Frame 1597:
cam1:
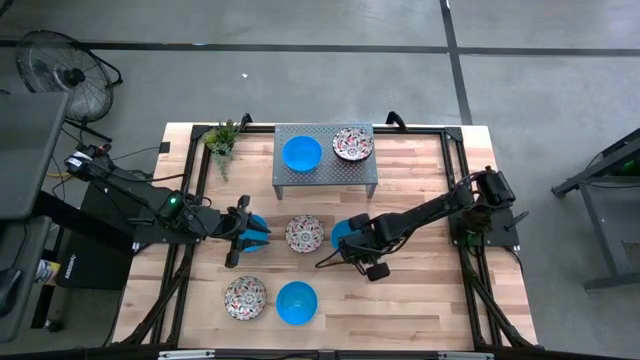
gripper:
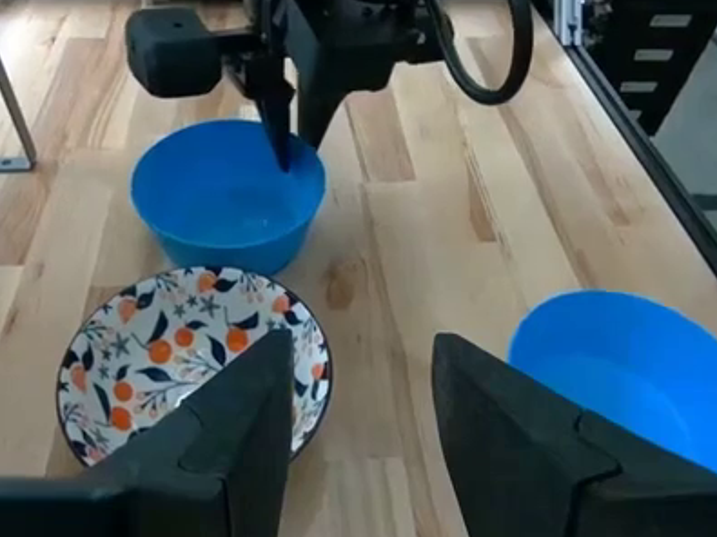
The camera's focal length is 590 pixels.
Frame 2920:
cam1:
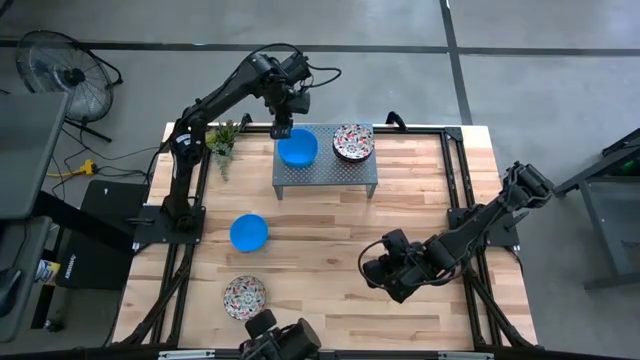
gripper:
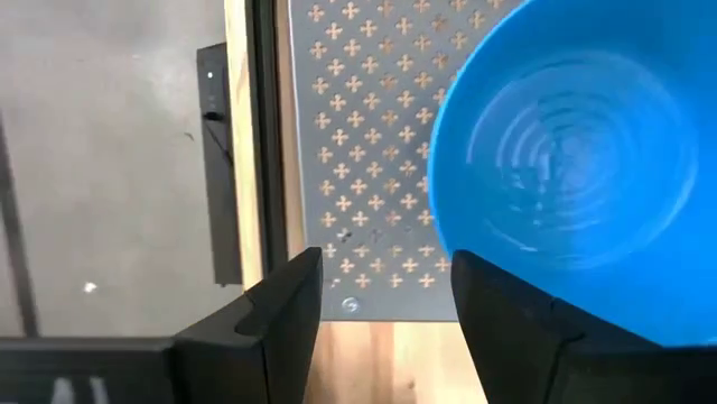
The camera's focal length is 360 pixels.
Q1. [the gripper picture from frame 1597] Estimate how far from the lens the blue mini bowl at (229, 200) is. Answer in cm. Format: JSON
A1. {"answer_cm": 41.3}

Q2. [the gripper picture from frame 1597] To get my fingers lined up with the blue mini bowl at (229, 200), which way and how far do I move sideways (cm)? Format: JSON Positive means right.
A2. {"right_cm": -7.5}

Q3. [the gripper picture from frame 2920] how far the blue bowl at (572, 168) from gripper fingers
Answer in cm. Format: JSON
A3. {"answer_cm": 9.4}

